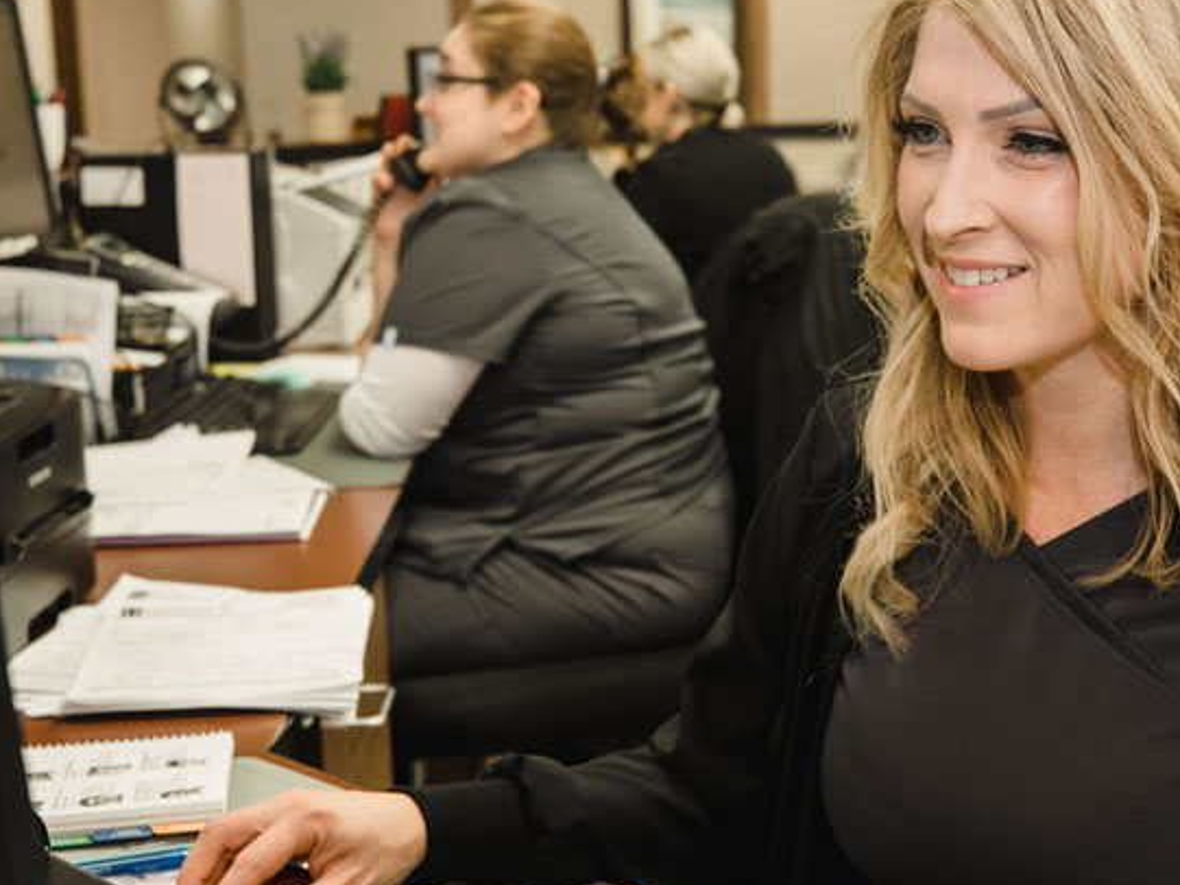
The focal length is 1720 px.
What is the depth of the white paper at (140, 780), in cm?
132.9
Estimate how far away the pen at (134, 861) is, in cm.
122.7
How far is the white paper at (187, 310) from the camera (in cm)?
329.7
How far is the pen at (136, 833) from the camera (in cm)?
126.5
